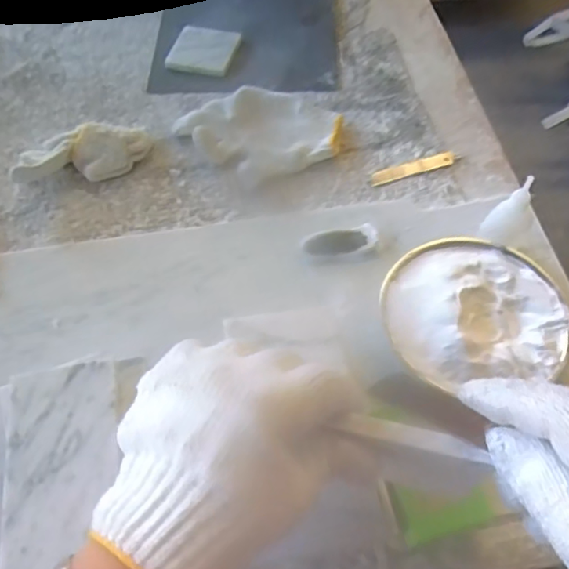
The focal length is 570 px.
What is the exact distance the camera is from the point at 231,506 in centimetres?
22.8

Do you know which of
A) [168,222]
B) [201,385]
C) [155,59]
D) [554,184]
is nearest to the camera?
[201,385]

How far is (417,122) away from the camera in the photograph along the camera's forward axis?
25.45 inches

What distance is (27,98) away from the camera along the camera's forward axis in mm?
665

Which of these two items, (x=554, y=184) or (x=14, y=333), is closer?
(x=14, y=333)

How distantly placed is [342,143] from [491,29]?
5.248ft

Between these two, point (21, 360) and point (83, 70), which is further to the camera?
point (83, 70)

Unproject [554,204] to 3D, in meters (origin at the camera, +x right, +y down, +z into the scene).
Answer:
(0.788, -0.234, 1.673)

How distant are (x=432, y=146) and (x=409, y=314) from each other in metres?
0.256

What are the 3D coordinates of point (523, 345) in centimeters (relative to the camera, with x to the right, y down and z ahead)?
(18.9, 4.8, 45.2)

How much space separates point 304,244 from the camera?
0.521 metres

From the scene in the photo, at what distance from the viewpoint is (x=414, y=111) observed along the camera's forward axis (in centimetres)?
65.3

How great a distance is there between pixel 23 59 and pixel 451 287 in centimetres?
58.5

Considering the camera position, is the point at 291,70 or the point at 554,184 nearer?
the point at 291,70

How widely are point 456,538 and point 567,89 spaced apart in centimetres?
187.0

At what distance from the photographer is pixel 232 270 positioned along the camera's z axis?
52.0 centimetres

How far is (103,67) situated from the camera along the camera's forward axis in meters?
0.699

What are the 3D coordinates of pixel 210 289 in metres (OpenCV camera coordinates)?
(-0.066, 0.005, 0.511)

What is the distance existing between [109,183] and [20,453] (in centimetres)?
30.3

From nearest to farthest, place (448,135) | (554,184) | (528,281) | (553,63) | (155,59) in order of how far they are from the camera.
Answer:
(528,281), (448,135), (155,59), (554,184), (553,63)

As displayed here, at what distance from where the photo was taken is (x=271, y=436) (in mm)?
234

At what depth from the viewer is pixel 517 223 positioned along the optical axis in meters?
0.495

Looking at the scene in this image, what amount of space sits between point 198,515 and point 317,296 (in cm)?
29.5
